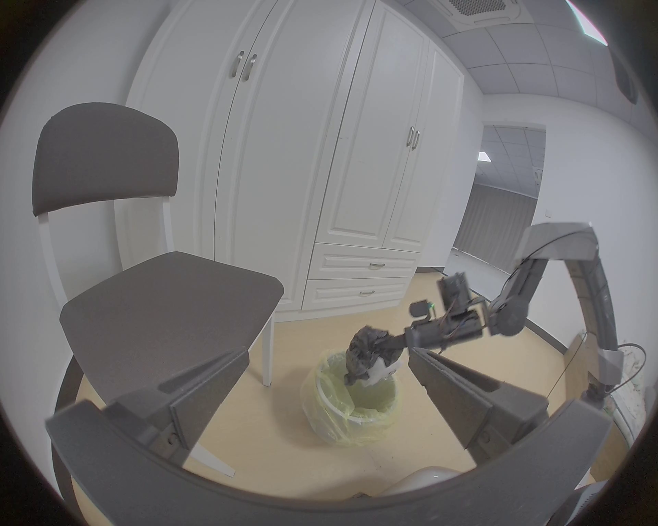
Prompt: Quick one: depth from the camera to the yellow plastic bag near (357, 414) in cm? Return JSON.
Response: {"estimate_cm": 32.5}

